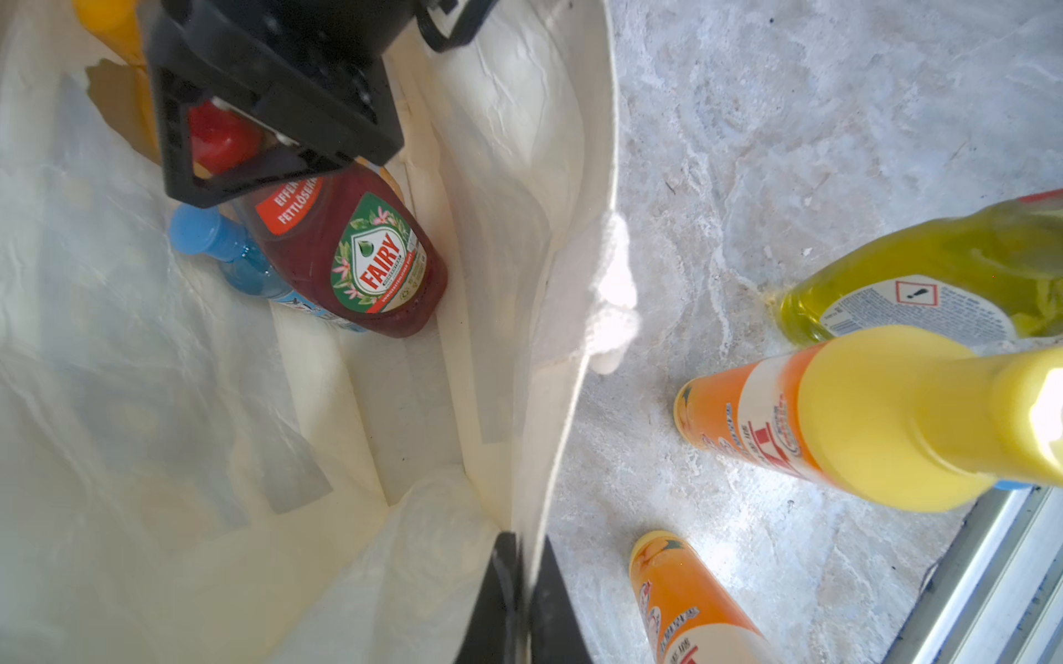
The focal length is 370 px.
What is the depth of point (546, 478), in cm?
8.5
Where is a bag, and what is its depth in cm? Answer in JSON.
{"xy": [367, 452], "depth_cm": 32.8}
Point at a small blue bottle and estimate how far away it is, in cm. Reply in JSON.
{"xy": [208, 233], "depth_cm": 20.6}
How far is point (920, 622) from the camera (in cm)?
26.3
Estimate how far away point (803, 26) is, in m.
0.333
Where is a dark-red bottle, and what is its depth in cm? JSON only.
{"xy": [338, 233], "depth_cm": 21.0}
